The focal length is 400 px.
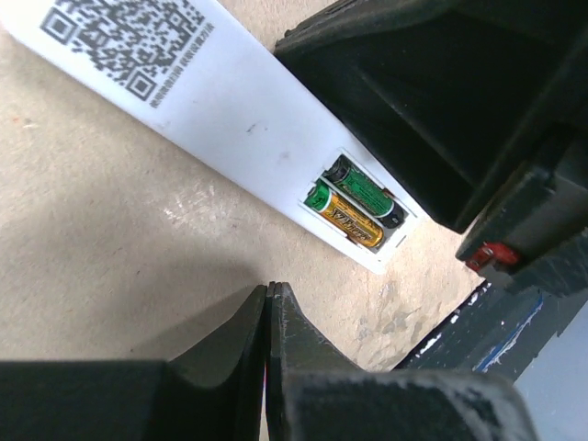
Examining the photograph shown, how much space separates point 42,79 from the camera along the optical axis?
0.330ft

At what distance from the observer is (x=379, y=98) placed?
0.357 ft

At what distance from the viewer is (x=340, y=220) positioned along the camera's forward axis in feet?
0.463

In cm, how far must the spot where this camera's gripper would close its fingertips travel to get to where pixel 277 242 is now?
1.9

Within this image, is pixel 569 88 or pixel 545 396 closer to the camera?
pixel 569 88

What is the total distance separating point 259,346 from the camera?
3.37 inches

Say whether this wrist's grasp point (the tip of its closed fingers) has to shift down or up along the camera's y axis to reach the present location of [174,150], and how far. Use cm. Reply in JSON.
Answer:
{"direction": "up", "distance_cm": 4.8}

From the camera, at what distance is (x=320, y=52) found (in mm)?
110

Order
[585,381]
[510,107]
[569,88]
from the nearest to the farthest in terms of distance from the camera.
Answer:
[569,88] < [510,107] < [585,381]

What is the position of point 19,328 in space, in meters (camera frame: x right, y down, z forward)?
(-0.078, 0.031, 0.110)

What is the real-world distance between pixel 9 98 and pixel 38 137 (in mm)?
11

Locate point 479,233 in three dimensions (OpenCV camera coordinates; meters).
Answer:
(0.042, 0.003, 0.088)

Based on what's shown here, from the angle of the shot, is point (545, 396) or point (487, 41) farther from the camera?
point (545, 396)

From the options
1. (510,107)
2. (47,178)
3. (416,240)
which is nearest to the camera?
(510,107)

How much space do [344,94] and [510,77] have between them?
0.049 m

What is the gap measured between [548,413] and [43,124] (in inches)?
19.63

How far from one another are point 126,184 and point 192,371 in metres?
0.069

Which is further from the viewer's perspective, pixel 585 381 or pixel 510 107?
pixel 585 381

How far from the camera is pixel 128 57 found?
9.1 cm

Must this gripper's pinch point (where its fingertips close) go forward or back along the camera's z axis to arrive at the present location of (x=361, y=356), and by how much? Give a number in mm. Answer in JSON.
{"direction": "forward", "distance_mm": 56}

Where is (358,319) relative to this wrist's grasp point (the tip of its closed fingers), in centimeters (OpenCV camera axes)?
(4.0, 2.3, 4.7)

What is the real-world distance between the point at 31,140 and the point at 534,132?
0.115 m

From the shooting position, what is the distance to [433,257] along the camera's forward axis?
22.0cm

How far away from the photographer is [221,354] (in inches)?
3.18

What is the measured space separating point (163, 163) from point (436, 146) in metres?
0.080

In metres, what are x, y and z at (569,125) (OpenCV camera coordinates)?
(0.044, -0.015, 0.062)

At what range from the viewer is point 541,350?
336mm
